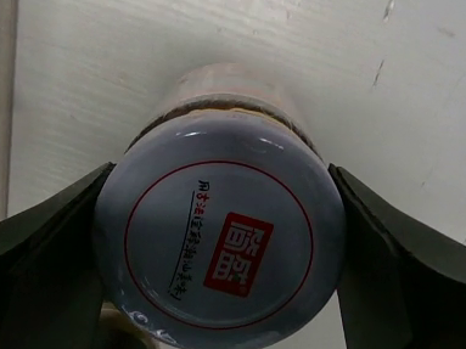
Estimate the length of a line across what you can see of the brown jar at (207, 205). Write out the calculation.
True size ≈ 5.9 cm
Edges: (130, 147), (329, 296)
Size in pixels = √((329 - 130)² + (296 - 147)²) = 249 px
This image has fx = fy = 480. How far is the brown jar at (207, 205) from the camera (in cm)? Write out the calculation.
Distance = focal length × true size / size in pixels = 480 × 5.9 / 249 = 11.4 cm
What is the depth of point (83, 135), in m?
0.23
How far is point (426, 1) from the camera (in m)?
0.23
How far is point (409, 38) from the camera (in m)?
0.23
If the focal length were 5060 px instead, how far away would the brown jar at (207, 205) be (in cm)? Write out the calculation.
Distance = focal length × true size / size in pixels = 5060 × 5.9 / 249 = 119.9 cm
